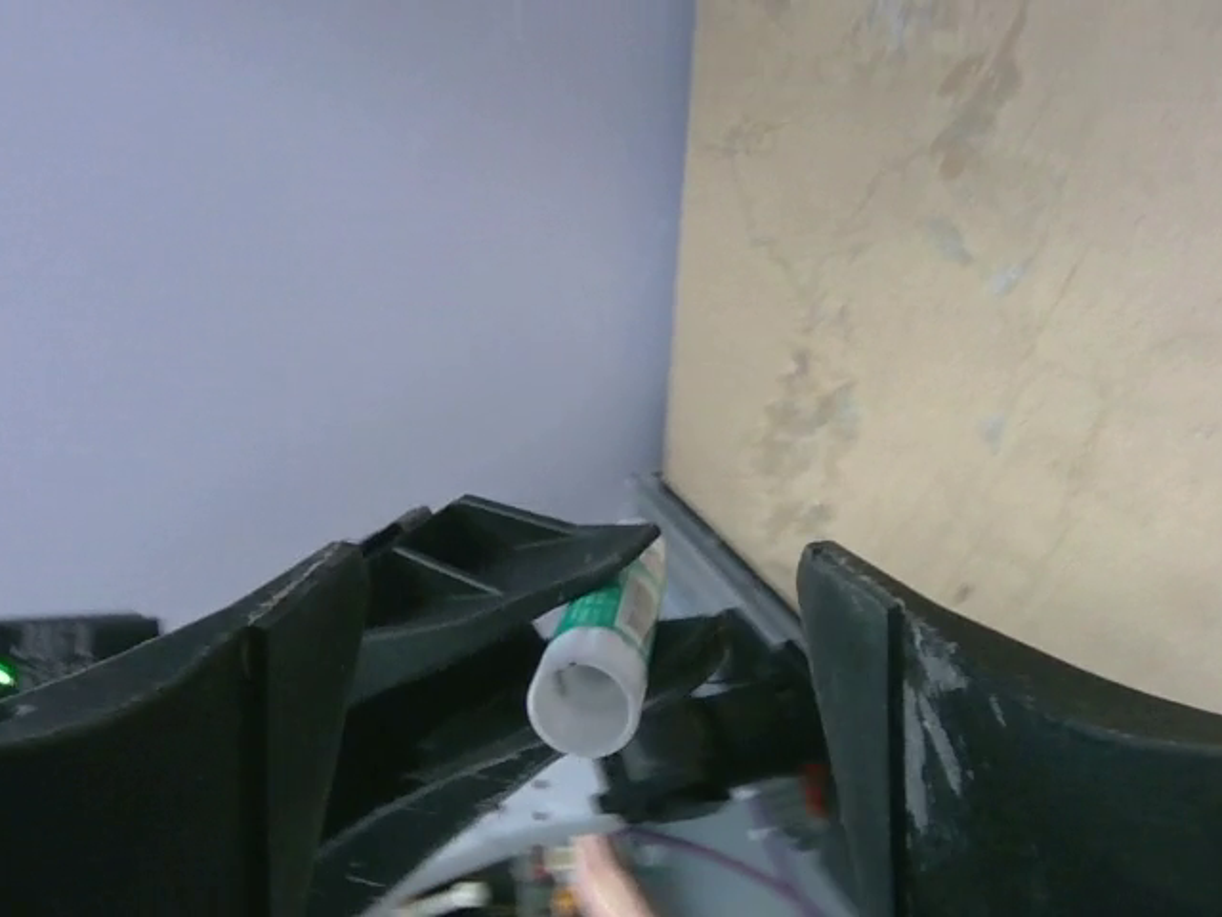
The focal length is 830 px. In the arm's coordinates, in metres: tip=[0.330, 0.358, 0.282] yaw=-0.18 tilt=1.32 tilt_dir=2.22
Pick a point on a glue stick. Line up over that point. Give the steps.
Glue stick: pixel (585, 696)
Spot straight below the gripper: (584, 616)
Gap right in the picture ≈ 0.008 m
Gap up in the picture ≈ -0.012 m
Picture right, in the arm's axes = (cos(yaw), sin(yaw)) = (cos(-0.18), sin(-0.18)) = (0.984, -0.179)
Picture up, in the arm's axes = (-sin(yaw), cos(yaw)) = (0.179, 0.984)
Move = gap right × picture right + gap up × picture up = 0.008 × (0.984, -0.179) + (-0.012) × (0.179, 0.984) = (0.006, -0.013) m
Target = tip + move = (0.330, 0.358) + (0.006, -0.013) = (0.336, 0.345) m
Length of the move = √(0.006² + (-0.013)²) = 0.014 m
Lined up already (within 0.02 m)? 0.014 < 0.02, so yes
